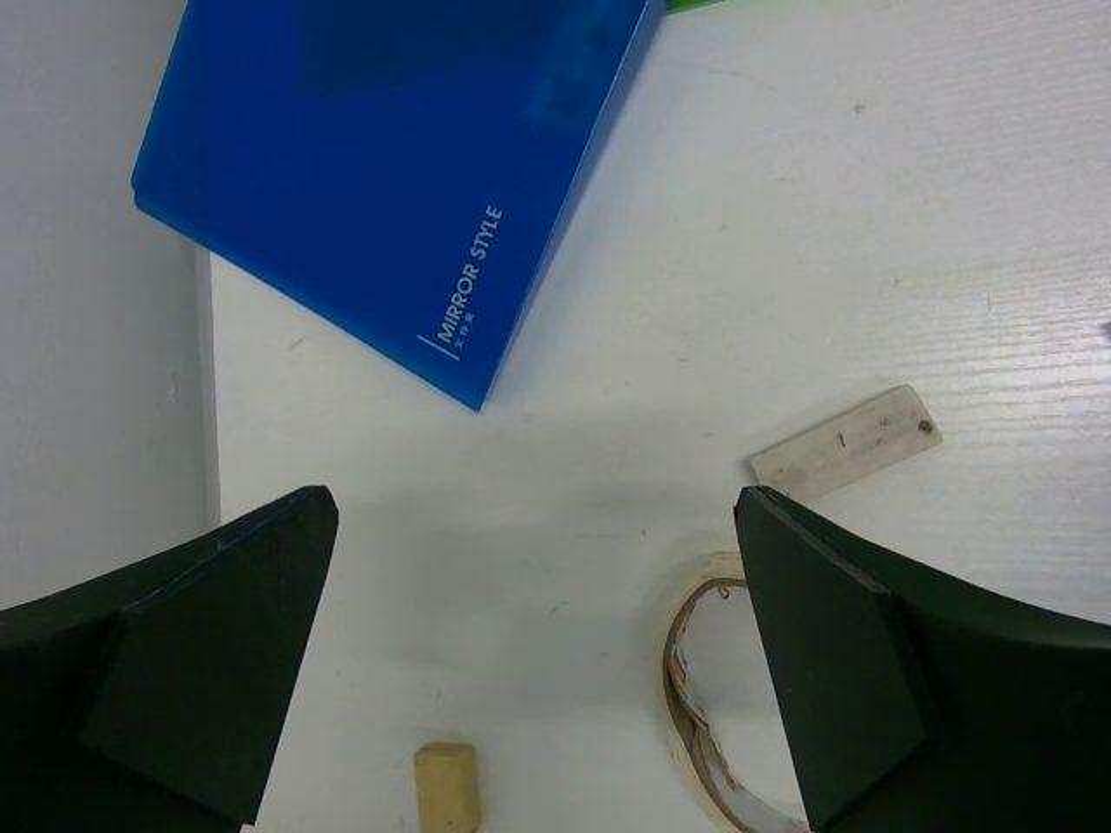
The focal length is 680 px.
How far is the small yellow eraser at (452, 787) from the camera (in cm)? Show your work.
Actual span: about 2.4 cm
Endpoints: (416, 790), (478, 786)
Apparent span = sqrt((478 - 416)^2 + (790 - 786)^2) = 62 px
Depth = focal length * actual span / apparent span = 680 * 2.4 / 62 = 26.3 cm
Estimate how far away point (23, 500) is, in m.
0.327
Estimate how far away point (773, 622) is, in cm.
12.7
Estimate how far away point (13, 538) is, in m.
0.322
